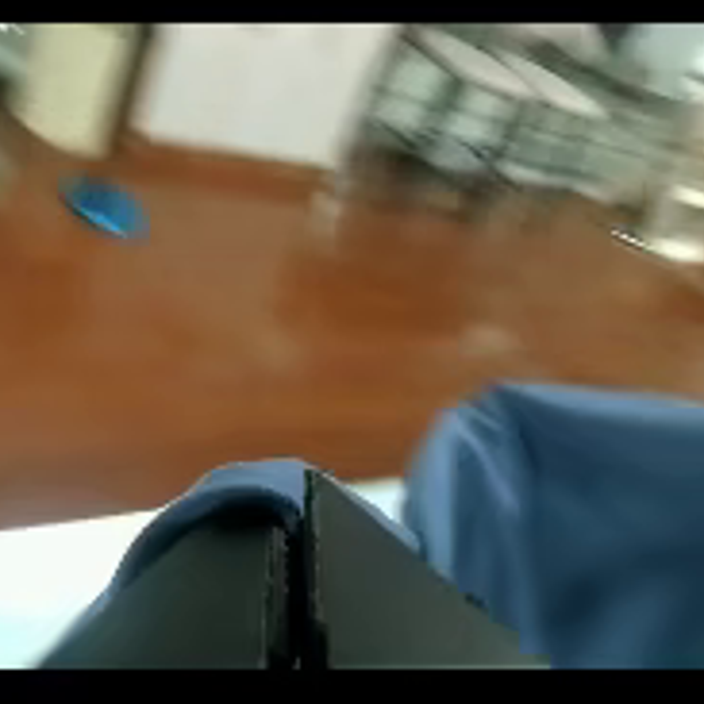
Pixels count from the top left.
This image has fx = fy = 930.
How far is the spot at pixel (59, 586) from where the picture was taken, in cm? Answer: ~78.4 cm
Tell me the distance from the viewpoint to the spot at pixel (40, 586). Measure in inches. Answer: ~30.5 in
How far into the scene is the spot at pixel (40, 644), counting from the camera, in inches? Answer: ~29.0 in
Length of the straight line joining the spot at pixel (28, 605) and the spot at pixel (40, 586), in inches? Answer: ~0.9 in
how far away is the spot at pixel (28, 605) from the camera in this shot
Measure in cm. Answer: ~75.7 cm
